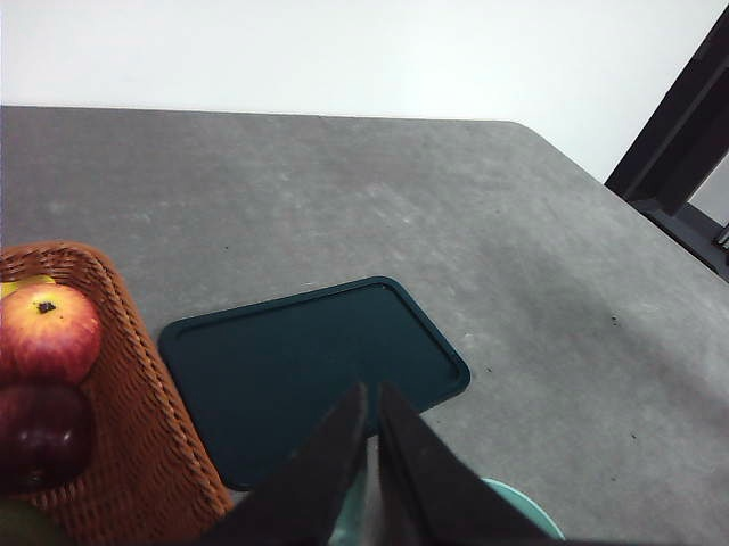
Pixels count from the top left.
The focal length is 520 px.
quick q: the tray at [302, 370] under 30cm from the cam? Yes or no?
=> no
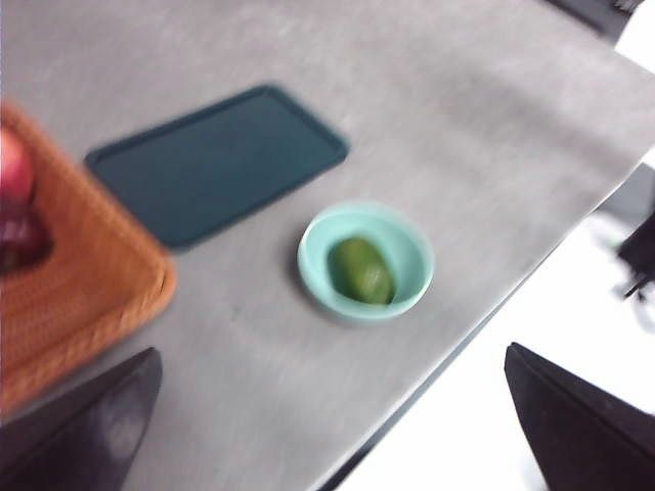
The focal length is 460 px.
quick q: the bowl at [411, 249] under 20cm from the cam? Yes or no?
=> no
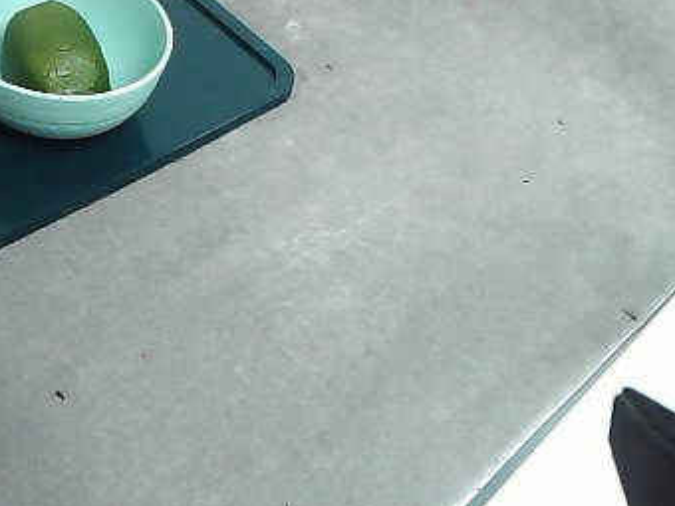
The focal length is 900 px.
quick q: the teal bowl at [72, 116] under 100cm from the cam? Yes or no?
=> yes
